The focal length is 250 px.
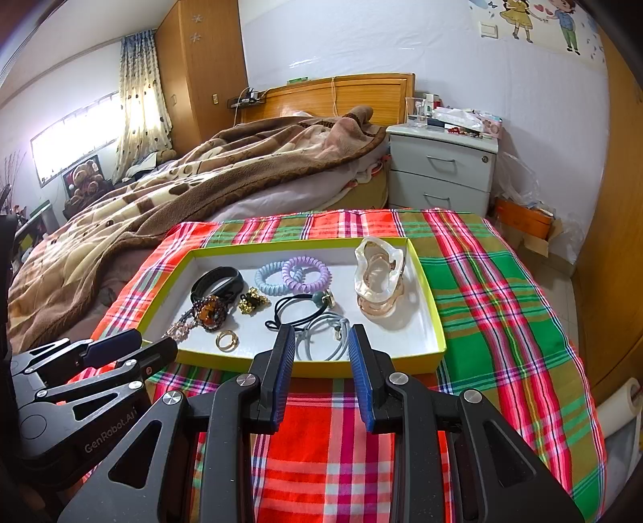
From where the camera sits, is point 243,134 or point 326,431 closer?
point 326,431

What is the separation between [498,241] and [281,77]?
1.858 meters

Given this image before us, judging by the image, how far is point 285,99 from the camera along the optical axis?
4.598 feet

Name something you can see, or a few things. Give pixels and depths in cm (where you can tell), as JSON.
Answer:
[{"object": "wooden wardrobe", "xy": [619, 241]}, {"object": "grey tie", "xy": [322, 334]}, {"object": "yellow-rimmed white tray", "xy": [422, 283], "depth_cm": 21.3}, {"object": "gold ring", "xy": [226, 340]}]

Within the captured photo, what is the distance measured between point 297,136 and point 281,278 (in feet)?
3.054

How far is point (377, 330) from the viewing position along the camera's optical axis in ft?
0.691

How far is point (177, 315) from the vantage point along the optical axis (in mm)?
246

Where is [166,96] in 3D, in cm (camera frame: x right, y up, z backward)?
(-146.7, 166.2, -158.1)

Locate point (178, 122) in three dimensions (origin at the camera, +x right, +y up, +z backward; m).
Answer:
(-1.288, 1.339, -1.684)

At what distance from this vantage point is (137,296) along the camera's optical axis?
0.907 feet

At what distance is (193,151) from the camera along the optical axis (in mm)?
1123

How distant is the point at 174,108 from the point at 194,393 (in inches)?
96.27

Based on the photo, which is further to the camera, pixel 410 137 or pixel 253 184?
pixel 410 137

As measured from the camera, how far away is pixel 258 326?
0.226 metres

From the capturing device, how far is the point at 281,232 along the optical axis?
35.6 cm

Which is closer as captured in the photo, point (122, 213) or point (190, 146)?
point (122, 213)

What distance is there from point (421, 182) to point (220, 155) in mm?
862

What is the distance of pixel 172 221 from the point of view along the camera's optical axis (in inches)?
19.34
